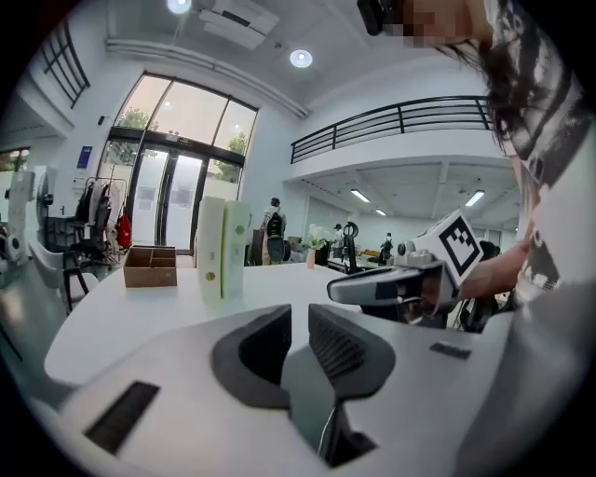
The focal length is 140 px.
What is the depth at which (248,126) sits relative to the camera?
3278 mm

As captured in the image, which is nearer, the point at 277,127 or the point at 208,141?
the point at 208,141

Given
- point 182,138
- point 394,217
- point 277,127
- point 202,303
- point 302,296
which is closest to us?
point 202,303

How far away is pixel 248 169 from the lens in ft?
10.847

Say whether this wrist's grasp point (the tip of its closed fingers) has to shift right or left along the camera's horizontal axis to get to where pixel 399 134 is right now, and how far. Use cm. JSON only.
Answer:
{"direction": "right", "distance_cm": 168.8}

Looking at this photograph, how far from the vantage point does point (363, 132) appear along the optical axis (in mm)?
2404

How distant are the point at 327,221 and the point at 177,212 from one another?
5.036 m

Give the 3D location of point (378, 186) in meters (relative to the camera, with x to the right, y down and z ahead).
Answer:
(2.357, -1.448, 3.682)

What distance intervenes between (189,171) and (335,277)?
3697 millimetres

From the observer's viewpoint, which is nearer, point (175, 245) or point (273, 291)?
point (273, 291)

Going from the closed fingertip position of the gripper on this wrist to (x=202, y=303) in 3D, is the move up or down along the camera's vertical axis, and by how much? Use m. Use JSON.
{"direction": "down", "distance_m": 0.153}

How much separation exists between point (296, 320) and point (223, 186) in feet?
12.234

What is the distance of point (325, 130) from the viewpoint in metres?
3.103

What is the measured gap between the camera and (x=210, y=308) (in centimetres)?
34.1

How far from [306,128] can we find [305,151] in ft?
3.082

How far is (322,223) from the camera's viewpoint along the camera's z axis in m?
5.521

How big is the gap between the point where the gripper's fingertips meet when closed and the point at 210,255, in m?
0.366

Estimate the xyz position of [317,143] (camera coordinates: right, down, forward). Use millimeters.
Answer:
(485, -2416, 3277)

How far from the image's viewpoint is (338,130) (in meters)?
2.799

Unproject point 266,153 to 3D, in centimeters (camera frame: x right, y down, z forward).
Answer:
(-88.8, -230.9, 353.1)

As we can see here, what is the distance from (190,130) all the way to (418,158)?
4.708 meters

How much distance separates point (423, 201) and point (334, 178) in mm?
3135

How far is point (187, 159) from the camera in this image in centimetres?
250.1

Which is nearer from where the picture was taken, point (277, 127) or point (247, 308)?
point (247, 308)

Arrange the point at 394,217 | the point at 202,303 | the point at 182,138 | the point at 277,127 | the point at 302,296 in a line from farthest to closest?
the point at 394,217, the point at 277,127, the point at 182,138, the point at 302,296, the point at 202,303

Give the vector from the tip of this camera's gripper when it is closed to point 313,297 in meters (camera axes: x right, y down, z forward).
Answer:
(0.050, 0.192, 0.415)

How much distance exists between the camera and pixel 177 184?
8.060 feet
